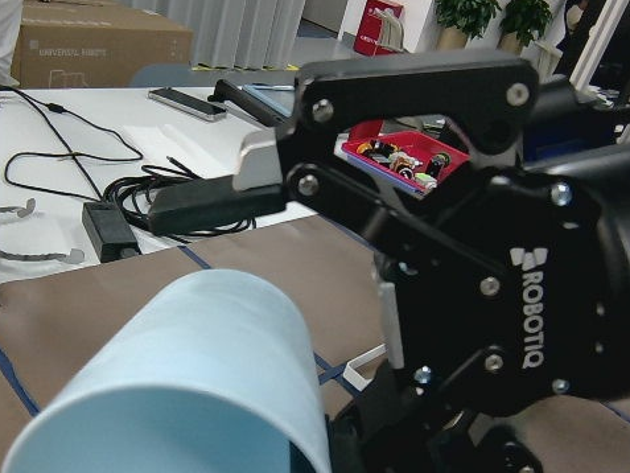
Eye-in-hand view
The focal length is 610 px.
Q: In terms of depth, which comes first from the camera: the point at (123, 227) or the point at (36, 8)?
A: the point at (123, 227)
Q: Any idea how far the point at (214, 103) is from the point at (53, 338) in centimetres?
A: about 97.8cm
Q: Tell me the distance from the viewpoint to the point at (544, 107). [centimetres]
A: about 22.5cm
Q: Please tell me the depth of the point at (214, 103) as seen from the camera. [centimetres]
A: about 140.1cm
